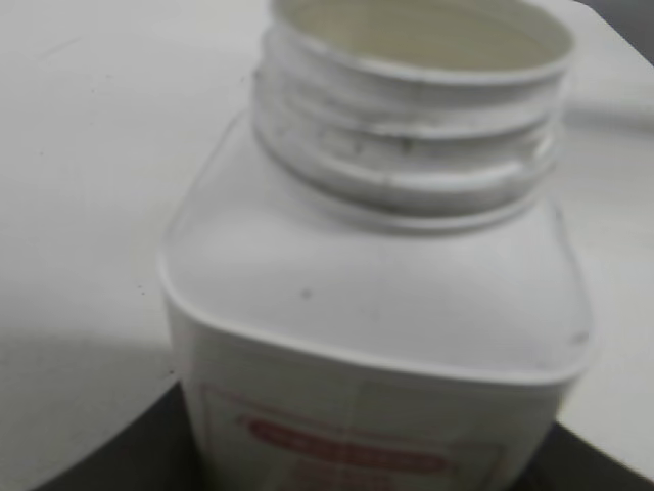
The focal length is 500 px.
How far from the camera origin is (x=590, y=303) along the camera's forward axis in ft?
0.66

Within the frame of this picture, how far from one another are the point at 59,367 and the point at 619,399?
0.582ft

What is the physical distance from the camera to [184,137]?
25.5 centimetres

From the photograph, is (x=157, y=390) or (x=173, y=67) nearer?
(x=157, y=390)

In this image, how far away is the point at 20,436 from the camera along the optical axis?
0.441 feet

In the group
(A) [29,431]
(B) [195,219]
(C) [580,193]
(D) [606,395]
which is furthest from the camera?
(C) [580,193]

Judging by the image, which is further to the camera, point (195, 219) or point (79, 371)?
point (195, 219)

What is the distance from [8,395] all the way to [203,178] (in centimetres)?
11.8

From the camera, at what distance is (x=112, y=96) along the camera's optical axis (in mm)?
275

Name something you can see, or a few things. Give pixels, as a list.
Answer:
- bottle [379,286]

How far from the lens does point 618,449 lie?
15.3 centimetres

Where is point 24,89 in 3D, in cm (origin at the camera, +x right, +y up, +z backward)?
(-16.0, 7.3, -26.7)

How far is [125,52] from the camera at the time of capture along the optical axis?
0.32 metres

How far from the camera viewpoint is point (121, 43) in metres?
0.33

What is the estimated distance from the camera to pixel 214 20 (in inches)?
14.91

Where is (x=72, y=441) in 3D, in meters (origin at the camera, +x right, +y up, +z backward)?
(-0.068, -0.056, -0.135)

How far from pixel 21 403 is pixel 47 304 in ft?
0.12

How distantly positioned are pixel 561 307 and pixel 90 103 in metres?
0.25
